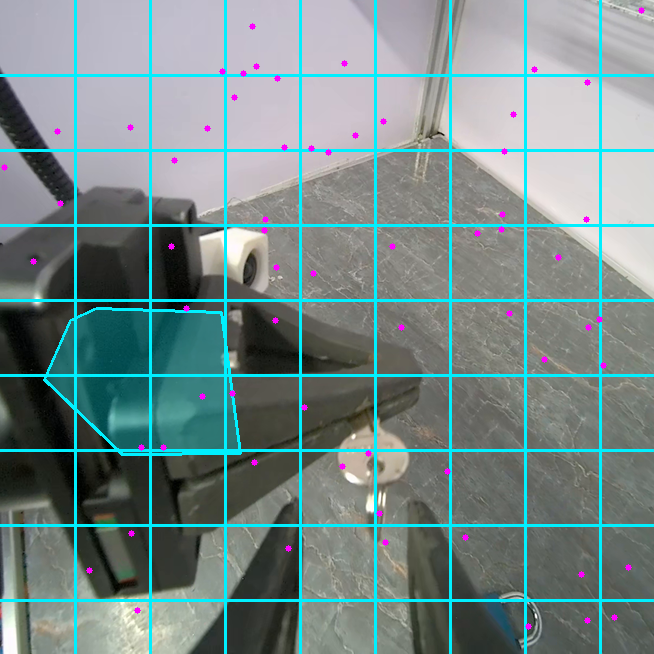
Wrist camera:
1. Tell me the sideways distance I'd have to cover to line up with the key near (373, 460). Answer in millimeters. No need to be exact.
Right: 7 mm
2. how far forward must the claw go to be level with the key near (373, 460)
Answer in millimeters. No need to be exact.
Approx. 16 mm
